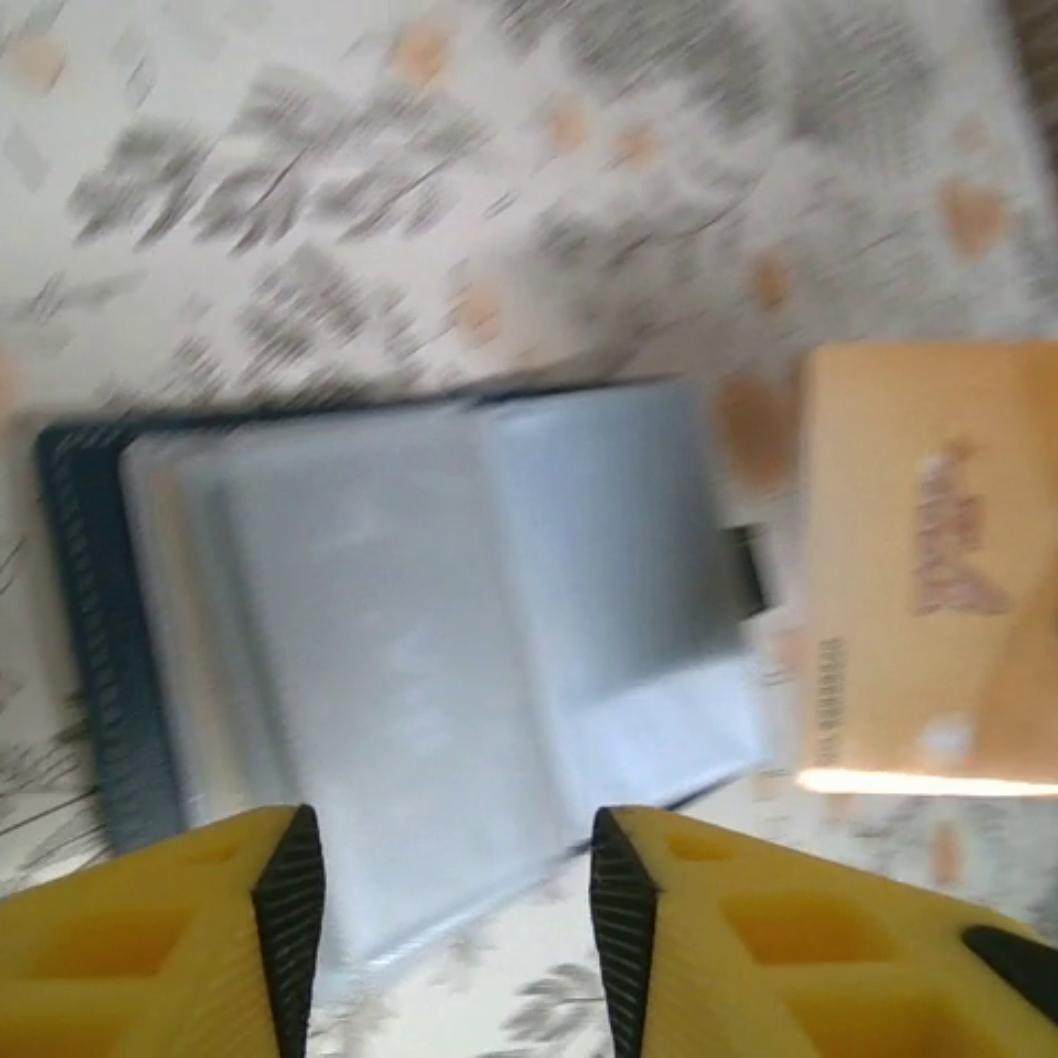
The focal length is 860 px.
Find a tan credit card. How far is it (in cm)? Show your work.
Position in the image: (959, 457)
Edge pixels: (959, 791), (966, 344)
Apparent size = sqrt((966 - 959)**2 + (791 - 344)**2) = 447 px
Physical size ~ 8.4 cm
Distance = focal length * physical size / apparent size = 860 * 8.4 / 447 = 16.2 cm
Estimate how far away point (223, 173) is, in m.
0.17
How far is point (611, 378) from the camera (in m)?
0.23
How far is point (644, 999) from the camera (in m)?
0.07
